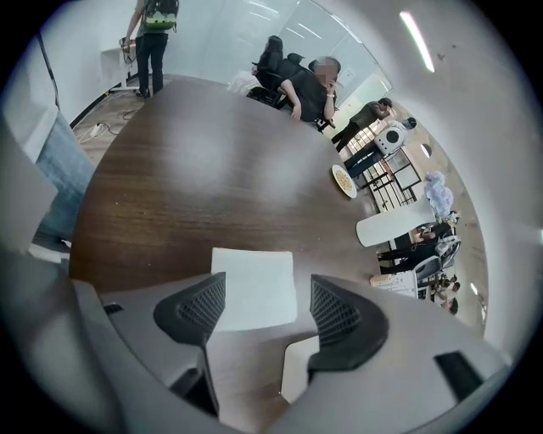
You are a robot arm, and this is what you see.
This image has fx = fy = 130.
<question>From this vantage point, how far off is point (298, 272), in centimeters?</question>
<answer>roughly 22.6 cm</answer>
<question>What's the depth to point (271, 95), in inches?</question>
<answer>roughly 64.5 in</answer>
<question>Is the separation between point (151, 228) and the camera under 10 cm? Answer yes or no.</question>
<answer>no</answer>
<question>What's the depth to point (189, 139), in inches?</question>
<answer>roughly 8.7 in</answer>
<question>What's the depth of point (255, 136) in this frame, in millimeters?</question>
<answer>roughly 322 mm</answer>
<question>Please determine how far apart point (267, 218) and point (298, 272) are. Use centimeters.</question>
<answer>roughly 11.8 cm</answer>
